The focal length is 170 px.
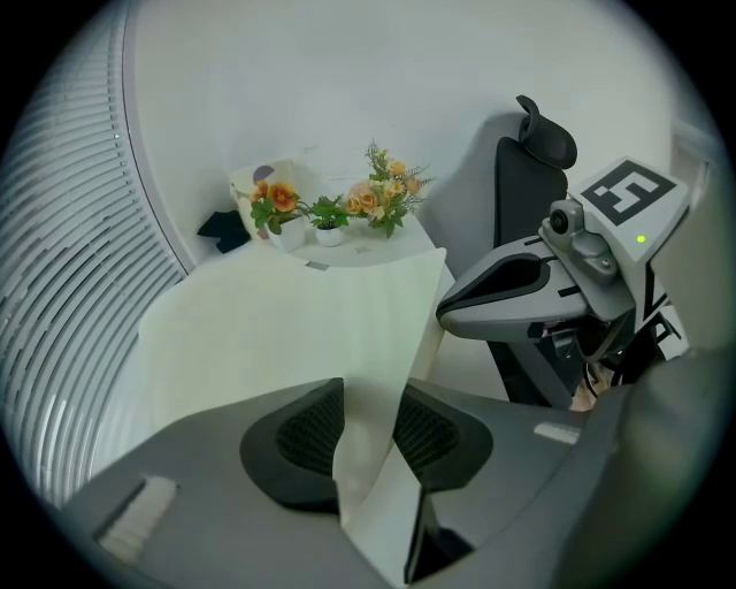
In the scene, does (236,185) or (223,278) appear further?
(236,185)

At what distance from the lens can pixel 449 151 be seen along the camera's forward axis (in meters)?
0.398

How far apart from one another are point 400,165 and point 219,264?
0.468m

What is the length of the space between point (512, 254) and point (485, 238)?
0.613m

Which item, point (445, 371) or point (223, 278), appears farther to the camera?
point (223, 278)

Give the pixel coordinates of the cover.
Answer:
[289,335]

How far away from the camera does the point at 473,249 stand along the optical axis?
2.018 feet

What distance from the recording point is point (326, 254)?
33.6 cm

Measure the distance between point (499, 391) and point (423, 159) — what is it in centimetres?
57.2

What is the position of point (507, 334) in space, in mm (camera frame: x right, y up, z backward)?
(89, -26, -91)

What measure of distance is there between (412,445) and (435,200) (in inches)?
23.98

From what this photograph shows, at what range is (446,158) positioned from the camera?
412 millimetres

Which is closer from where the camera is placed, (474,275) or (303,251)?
(474,275)

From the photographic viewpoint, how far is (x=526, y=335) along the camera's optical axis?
3.22 inches

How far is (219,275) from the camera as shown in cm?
26.9

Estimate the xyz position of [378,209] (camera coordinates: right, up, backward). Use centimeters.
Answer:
(2.2, 16.2, -31.4)

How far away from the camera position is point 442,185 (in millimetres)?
470

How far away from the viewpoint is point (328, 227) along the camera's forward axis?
33.2cm
